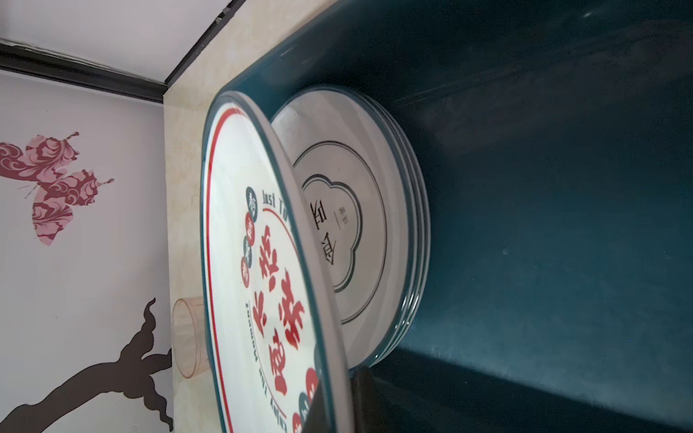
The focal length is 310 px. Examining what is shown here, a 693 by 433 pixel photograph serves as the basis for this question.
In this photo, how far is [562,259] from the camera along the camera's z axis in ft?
0.494

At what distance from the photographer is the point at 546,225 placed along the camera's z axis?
15.5 centimetres

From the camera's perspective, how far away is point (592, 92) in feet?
0.460

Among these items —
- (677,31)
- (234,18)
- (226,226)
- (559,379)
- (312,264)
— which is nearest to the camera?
(312,264)

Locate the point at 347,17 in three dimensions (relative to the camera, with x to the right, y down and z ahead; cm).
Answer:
(0.1, -9.8, 15.9)

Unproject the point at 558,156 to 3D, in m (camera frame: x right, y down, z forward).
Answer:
(0.104, -0.028, 0.150)

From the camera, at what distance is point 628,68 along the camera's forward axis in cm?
13.1

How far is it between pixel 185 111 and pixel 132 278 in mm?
331

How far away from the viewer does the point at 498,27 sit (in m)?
0.155

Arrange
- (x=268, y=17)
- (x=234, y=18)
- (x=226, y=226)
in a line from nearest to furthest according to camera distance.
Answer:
(x=226, y=226)
(x=268, y=17)
(x=234, y=18)

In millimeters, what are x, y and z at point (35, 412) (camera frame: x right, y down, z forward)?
(-505, 299, 504)

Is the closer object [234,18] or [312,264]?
[312,264]

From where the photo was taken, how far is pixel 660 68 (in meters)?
0.125

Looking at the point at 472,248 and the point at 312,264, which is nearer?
the point at 312,264

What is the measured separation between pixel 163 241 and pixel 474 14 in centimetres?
68.6

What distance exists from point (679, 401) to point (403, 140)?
0.161m

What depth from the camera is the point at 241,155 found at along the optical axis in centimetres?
14.8

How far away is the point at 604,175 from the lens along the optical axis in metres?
0.139

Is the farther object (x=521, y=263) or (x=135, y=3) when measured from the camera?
(x=135, y=3)

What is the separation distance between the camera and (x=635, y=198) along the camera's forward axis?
0.131 m

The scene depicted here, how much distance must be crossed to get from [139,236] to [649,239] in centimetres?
73.2

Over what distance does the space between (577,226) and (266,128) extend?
5.82 inches

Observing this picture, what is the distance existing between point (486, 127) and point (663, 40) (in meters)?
0.073
